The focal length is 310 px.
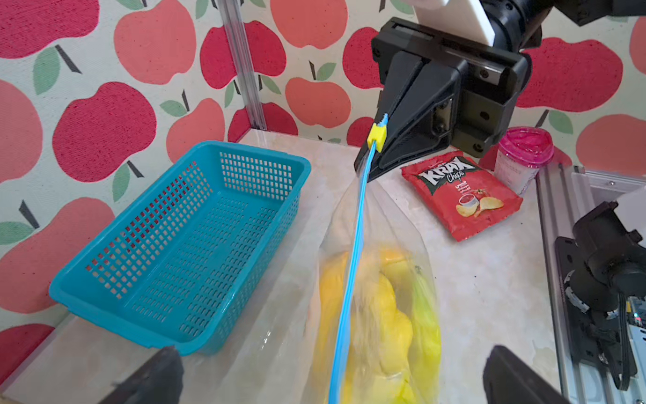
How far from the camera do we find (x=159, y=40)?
61.8cm

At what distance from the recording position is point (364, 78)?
72.1 cm

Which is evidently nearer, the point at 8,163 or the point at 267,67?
the point at 8,163

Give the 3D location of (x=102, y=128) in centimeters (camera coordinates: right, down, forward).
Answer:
(-38.4, -12.3, 55.9)

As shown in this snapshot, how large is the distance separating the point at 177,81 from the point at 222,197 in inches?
9.94

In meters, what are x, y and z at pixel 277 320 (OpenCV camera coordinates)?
(-0.068, 0.170, 0.498)

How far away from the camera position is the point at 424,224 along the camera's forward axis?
23.40 inches

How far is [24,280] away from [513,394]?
653 mm

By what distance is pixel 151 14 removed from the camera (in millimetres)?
591

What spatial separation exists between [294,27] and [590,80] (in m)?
0.61

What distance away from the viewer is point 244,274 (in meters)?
0.43

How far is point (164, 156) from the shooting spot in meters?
0.69

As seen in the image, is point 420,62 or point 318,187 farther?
point 318,187

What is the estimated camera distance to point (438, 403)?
0.40 m

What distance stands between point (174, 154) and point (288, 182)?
0.923 feet

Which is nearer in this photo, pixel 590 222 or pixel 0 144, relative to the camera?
pixel 590 222

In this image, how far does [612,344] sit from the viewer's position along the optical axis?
16.19 inches

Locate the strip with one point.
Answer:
(349,296)

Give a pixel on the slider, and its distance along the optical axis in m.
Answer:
[378, 133], 0.183 m
